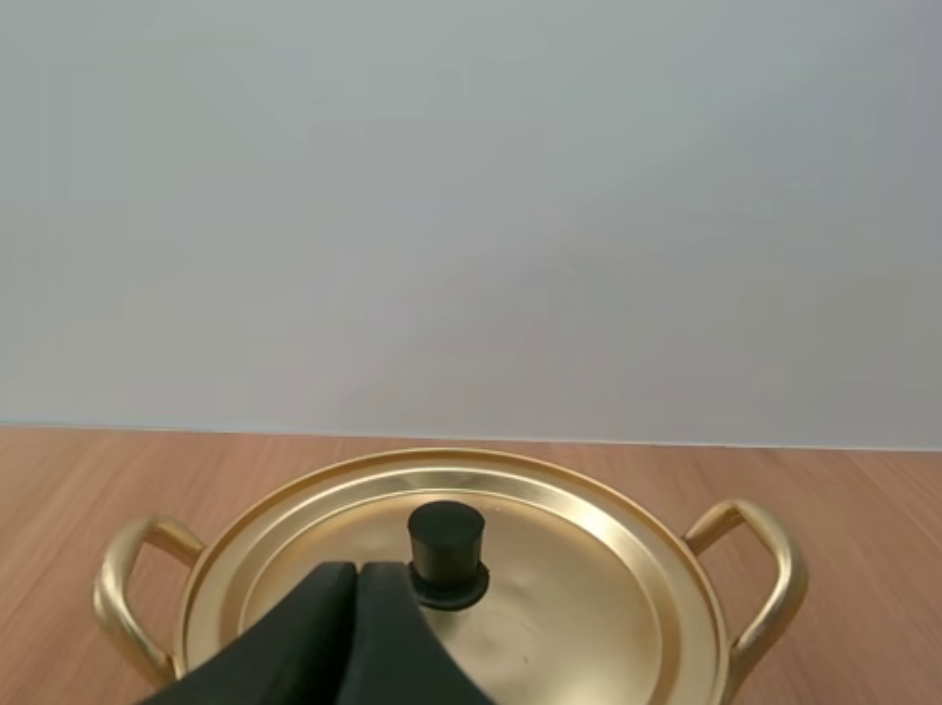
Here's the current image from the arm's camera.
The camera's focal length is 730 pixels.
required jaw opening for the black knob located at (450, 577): 2.0 centimetres
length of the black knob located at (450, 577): 3.3 centimetres
